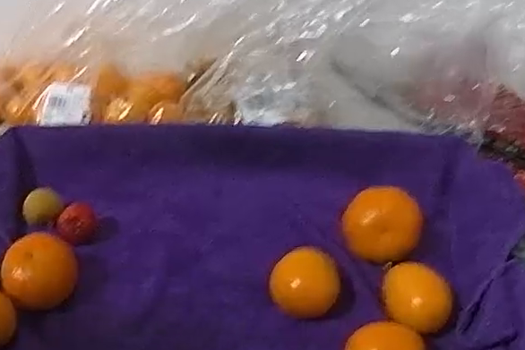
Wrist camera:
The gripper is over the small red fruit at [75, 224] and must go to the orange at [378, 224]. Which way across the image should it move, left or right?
right
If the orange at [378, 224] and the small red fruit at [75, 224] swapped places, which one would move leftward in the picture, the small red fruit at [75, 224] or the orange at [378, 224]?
the orange
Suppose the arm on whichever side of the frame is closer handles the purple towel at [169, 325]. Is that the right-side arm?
no
